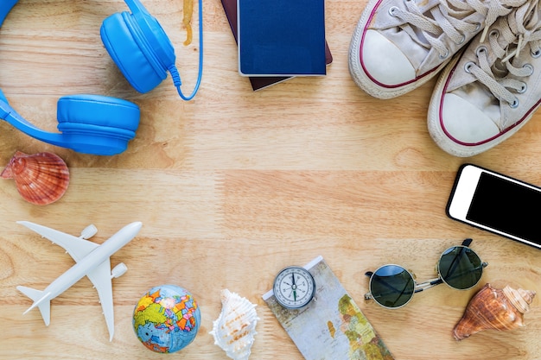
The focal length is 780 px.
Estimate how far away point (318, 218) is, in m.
0.859
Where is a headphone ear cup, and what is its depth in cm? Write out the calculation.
Position in the image: (97, 123)
Endpoints: (58, 119), (136, 127)
Size in pixels = sqrt((136 - 58)^2 + (127 - 119)^2) = 78 px
True size: about 7.8 cm
Depth = focal length * true size / size in pixels = 780 * 7.8 / 78 = 78.0 cm
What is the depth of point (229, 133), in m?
0.851
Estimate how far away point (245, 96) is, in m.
0.851
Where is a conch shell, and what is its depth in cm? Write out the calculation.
Position in the image: (494, 311)
Endpoints: (453, 330), (535, 293)
Size in pixels = sqrt((535 - 453)^2 + (330 - 293)^2) = 90 px
True size: about 9.7 cm
Depth = focal length * true size / size in pixels = 780 * 9.7 / 90 = 84.1 cm
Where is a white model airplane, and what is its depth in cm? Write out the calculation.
Position in the image: (83, 267)
Endpoints: (24, 312), (142, 224)
Size in pixels = sqrt((142 - 24)^2 + (312 - 224)^2) = 147 px
True size: about 15.7 cm
Depth = focal length * true size / size in pixels = 780 * 15.7 / 147 = 83.3 cm
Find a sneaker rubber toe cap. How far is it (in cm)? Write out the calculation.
Position in the image: (466, 122)
Endpoints: (443, 106), (491, 138)
Size in pixels = sqrt((491 - 443)^2 + (138 - 106)^2) = 58 px
True size: about 6.1 cm
Depth = focal length * true size / size in pixels = 780 * 6.1 / 58 = 82.0 cm
